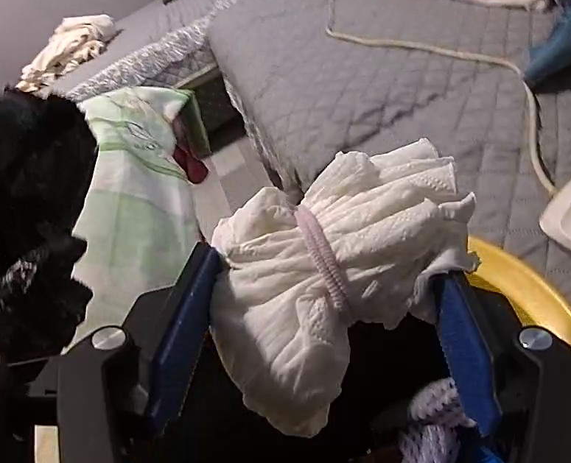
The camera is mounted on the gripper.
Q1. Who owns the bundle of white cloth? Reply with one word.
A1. Unknown

Q2. Point 373,447 nearer to the lens than point 199,413? Return JSON.
A2. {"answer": false}

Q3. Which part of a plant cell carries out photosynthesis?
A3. The chloroplast

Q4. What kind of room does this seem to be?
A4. Probably a bedroom

Q5. Please tell me the depth of point 184,73 as seen from the camera. In inches, please. Return JSON.
A5. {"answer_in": 53.8}

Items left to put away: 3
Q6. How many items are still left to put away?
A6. 3 items

Q7. Find the distance between point 253,247 and the camera. In inches, please. Return JSON.
A7. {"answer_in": 4.7}

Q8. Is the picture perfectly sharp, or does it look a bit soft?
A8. The picture looks a bit soft, with fine details slightly blurred.

Q9. From the camera, how far is the spot @ 568,319? In inches, please. Return JSON.
A9. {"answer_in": 7.0}

